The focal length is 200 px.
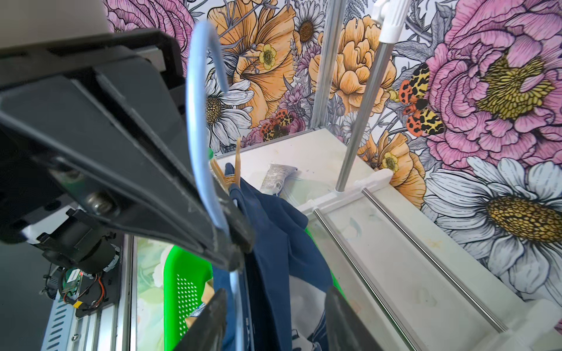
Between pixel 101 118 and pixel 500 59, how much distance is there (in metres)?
0.559

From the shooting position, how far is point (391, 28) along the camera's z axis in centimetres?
27.4

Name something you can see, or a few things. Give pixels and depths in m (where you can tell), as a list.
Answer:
- peach clothespin (230, 179)
- navy t-shirt (274, 231)
- small tube (277, 179): 0.562 m

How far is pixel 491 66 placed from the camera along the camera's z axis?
1.164 feet

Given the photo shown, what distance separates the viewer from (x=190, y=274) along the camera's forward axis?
38.3 centimetres

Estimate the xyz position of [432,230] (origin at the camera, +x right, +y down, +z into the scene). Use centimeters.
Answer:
(39.9, 11.1, 50.1)

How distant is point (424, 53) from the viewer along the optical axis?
0.442 meters

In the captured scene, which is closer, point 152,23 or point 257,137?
point 152,23

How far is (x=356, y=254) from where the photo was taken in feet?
1.504

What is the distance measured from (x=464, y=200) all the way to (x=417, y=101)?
0.803 feet

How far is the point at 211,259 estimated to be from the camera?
0.248 feet

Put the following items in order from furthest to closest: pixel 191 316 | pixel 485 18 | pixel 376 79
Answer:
1. pixel 485 18
2. pixel 376 79
3. pixel 191 316

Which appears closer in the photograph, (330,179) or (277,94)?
(330,179)

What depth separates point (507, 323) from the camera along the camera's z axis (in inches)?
13.91

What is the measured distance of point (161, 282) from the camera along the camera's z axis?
416 mm

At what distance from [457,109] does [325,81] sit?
42.4 centimetres

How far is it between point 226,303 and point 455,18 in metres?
0.585

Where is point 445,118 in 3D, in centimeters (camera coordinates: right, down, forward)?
(38.1, -13.6, 44.2)
